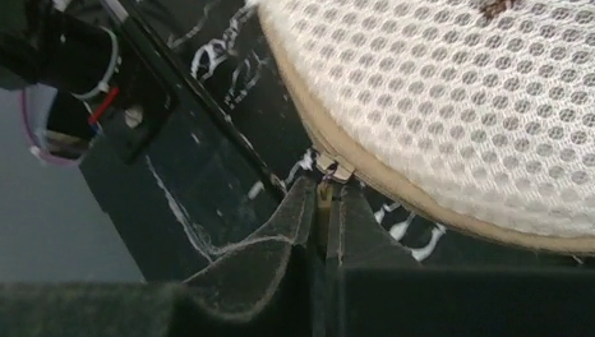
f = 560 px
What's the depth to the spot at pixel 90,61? The camera sees the spot at pixel 90,61 at a depth of 46.2 cm.
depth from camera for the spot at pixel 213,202 From the lens, the spot at pixel 213,202 is about 40.1 cm away.
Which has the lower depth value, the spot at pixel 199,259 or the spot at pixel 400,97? Of the spot at pixel 199,259 and the spot at pixel 400,97, the camera is closer to the spot at pixel 400,97.
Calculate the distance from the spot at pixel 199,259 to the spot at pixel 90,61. Straight-line distance, the spot at pixel 199,259 to the spot at pixel 90,61: 19.2 cm.
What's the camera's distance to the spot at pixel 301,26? Looking through the camera, the spot at pixel 301,26 is about 13.6 cm away.
